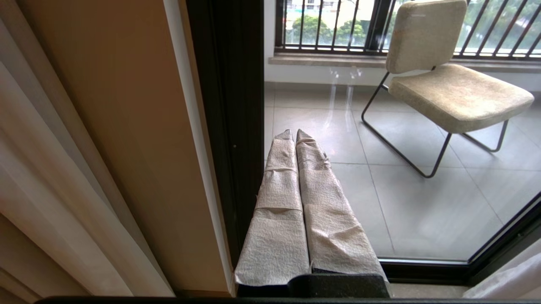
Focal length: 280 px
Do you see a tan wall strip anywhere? Yes.
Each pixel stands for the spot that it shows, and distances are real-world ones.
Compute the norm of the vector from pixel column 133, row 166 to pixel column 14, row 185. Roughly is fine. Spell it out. Nineteen centimetres.
